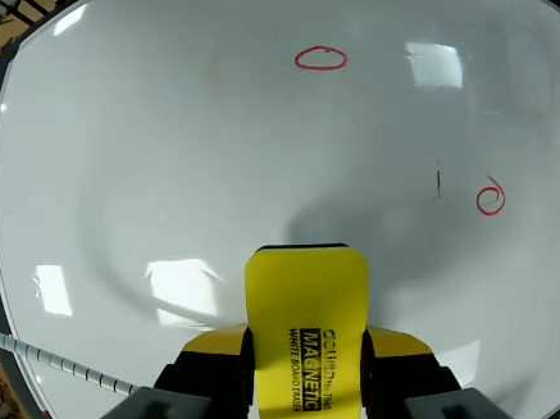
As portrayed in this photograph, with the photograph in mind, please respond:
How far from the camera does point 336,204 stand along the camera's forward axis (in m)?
0.155

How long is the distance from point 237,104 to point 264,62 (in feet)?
0.111

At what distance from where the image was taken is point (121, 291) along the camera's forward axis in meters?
0.164

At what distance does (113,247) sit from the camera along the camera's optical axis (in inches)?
6.46

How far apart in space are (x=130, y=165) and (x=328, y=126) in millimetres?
133

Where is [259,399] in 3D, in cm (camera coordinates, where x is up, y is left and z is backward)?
(-7.9, 1.1, -9.3)

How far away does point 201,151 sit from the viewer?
0.160 meters

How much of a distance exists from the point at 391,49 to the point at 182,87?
0.473 feet

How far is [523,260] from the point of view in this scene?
0.146 metres

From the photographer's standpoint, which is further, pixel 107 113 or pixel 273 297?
pixel 107 113

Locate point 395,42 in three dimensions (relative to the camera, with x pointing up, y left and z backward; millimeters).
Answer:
(118, -77, -150)

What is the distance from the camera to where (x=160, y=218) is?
0.530 ft

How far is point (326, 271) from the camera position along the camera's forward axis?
94mm

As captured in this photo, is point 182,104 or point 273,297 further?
point 182,104

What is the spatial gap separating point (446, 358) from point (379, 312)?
2.98 inches

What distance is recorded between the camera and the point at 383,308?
0.153 meters

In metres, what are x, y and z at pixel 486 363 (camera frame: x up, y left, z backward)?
(-0.130, -0.168, -0.148)

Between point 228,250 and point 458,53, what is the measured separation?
218 millimetres

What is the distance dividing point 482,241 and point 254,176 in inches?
6.33

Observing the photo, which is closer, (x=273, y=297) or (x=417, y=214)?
(x=273, y=297)

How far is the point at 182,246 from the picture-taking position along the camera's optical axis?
0.161m
